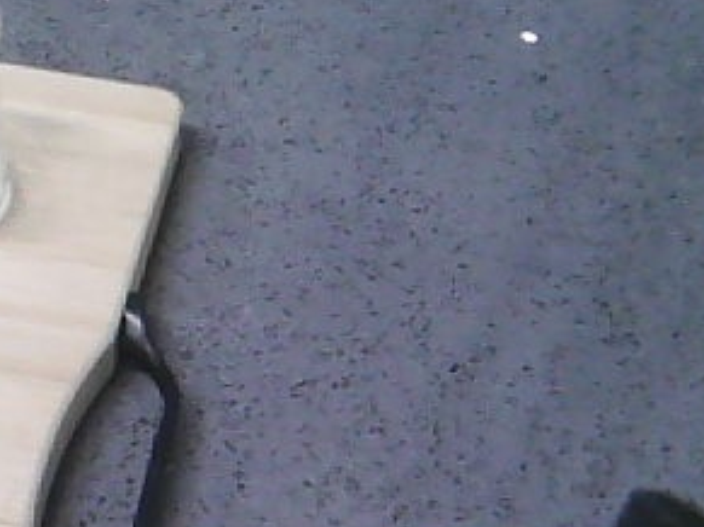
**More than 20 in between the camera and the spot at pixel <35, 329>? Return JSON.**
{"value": false}

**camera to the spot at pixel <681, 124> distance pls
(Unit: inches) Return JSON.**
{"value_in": 16.2}

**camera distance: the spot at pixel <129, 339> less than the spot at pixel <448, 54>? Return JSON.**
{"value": true}

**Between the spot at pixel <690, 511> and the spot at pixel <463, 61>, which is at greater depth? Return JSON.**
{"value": "spot at pixel <463, 61>"}

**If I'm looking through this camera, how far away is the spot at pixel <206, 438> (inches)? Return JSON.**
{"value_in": 11.8}

